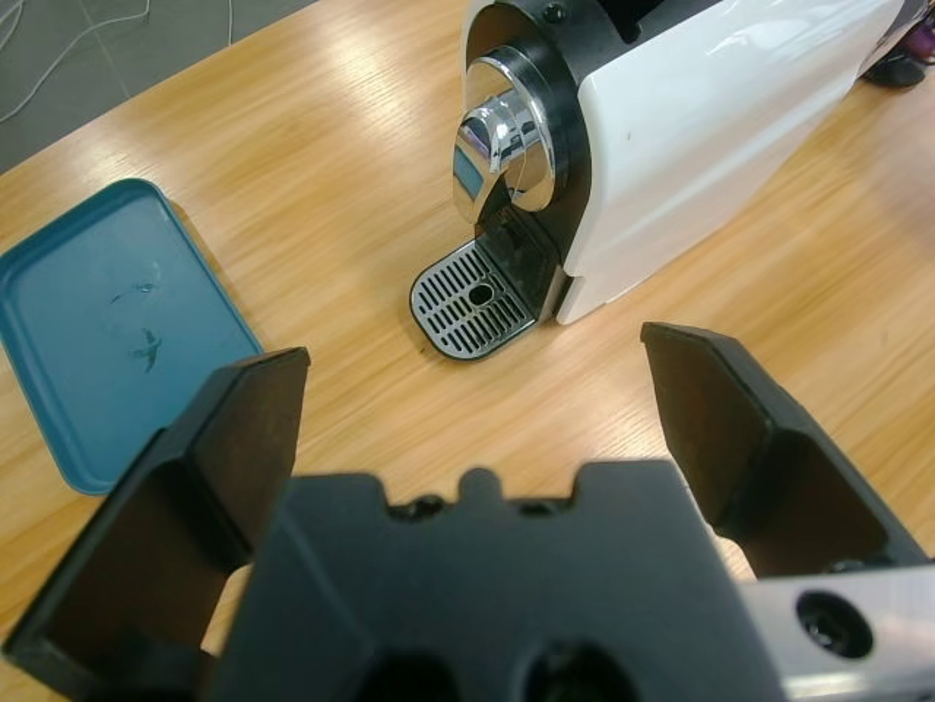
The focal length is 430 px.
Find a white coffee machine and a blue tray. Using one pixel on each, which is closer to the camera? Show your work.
White coffee machine: at (701, 133), depth ~ 18.1 cm
Blue tray: at (101, 337), depth ~ 34.7 cm
Compare the depths: 18.1 < 34.7
Closer to the camera: white coffee machine
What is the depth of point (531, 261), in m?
0.27
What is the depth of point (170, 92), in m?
0.40
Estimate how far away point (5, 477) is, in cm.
32.4
